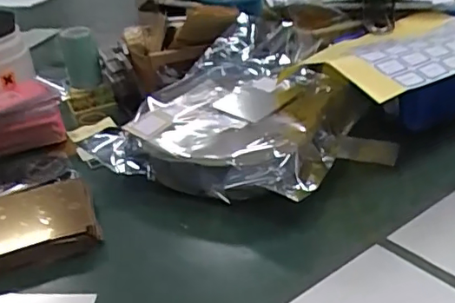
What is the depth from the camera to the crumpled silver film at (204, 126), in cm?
58.3
